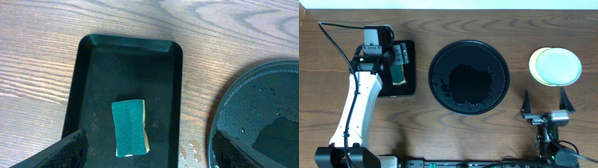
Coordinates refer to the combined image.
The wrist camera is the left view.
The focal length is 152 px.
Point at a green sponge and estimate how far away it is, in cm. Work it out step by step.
Pixel: (130, 127)
Edges: (128, 99), (132, 155)
Size in the image = √((132 − 128)² + (155 − 99)²) = 56 px
Physical size ≈ 8.9 cm
Distance from the camera = focal length × physical size ÷ size in the image = 152 × 8.9 ÷ 56 = 24.2 cm
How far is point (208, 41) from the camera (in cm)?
32.8
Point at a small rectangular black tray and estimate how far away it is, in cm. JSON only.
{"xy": [94, 75], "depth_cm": 29.9}
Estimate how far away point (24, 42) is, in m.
0.309
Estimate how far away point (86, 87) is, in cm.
29.2
